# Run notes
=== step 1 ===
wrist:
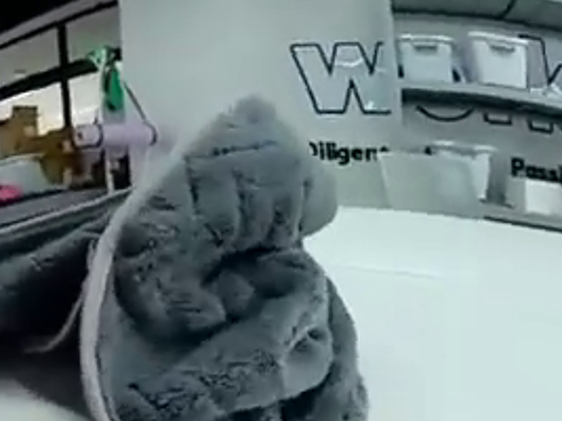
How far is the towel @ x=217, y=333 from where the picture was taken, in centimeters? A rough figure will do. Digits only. 15
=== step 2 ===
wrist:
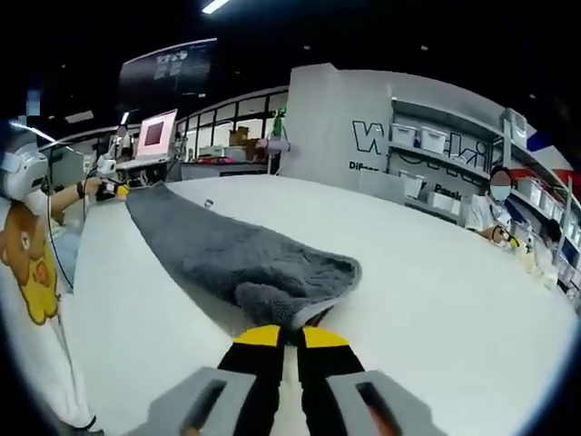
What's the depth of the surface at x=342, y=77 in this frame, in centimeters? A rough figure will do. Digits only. 212
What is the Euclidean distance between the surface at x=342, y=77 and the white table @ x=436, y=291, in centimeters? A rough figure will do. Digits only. 314
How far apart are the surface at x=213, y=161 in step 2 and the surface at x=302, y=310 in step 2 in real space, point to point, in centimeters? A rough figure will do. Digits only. 274
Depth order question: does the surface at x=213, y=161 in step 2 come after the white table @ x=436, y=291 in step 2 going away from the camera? Yes.
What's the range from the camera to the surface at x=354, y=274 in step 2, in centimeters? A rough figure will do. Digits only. 20
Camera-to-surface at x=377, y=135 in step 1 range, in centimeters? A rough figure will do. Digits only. 262
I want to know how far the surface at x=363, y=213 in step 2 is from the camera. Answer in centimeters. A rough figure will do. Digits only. 62
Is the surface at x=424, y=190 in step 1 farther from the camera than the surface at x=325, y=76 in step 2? No.
